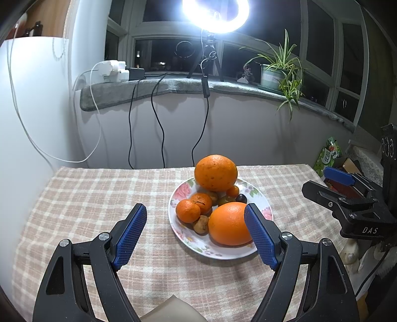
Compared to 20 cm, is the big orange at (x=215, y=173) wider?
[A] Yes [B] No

[B] No

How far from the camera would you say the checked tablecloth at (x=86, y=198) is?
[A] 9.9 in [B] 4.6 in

[A] 9.9 in

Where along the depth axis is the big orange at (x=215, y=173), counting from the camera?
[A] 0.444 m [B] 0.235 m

[B] 0.235 m

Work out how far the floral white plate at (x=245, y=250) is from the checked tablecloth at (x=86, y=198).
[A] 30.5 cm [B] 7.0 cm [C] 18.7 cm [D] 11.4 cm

[A] 30.5 cm

